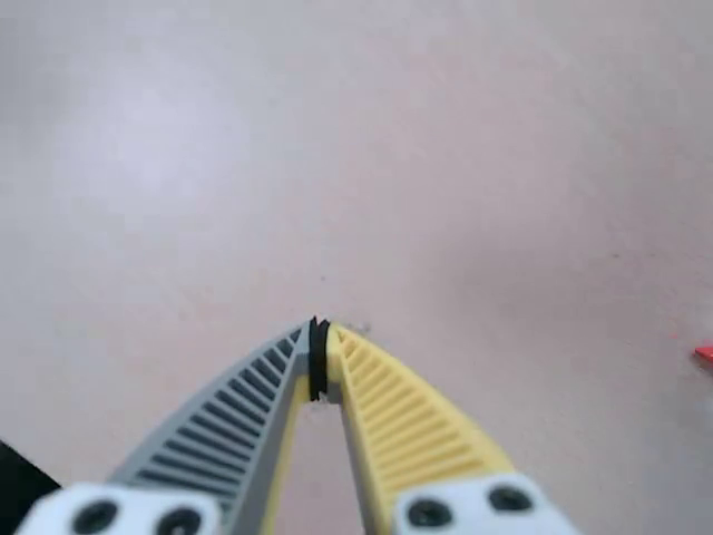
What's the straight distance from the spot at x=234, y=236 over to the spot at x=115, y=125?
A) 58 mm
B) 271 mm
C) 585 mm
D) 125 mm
A
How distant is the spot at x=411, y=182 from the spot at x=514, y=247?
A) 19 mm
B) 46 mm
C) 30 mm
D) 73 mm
B
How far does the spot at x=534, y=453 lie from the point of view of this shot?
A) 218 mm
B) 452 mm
A
